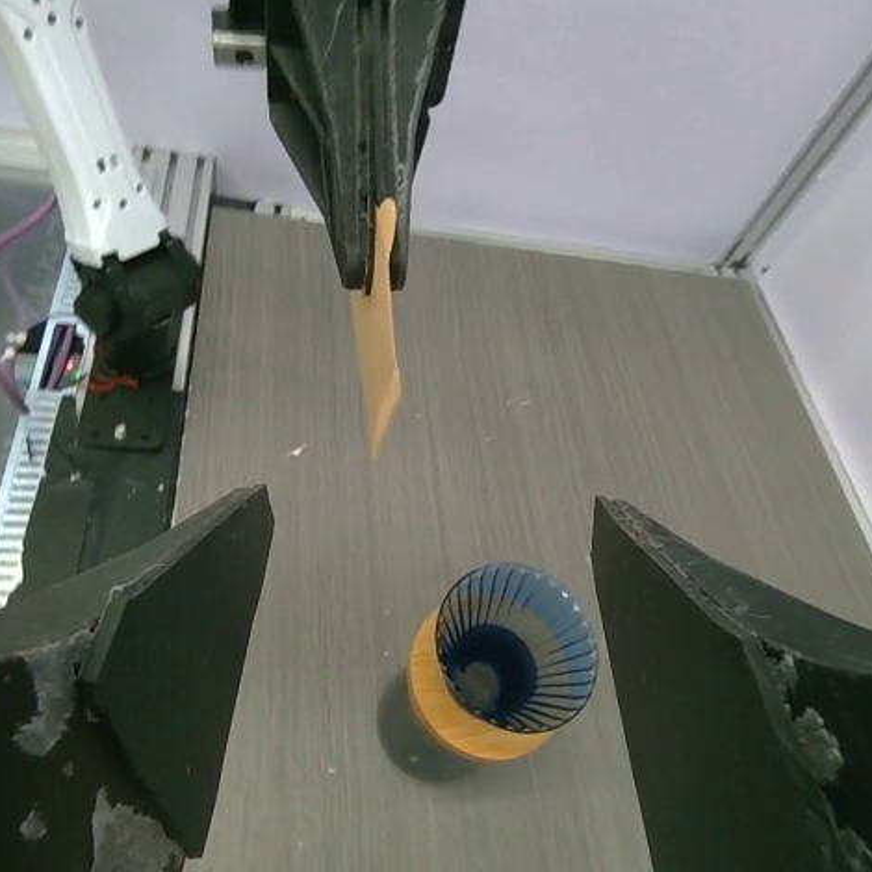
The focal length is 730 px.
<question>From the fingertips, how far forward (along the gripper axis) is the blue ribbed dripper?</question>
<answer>9.7 centimetres</answer>
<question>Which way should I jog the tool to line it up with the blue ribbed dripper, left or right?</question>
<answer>Right</answer>
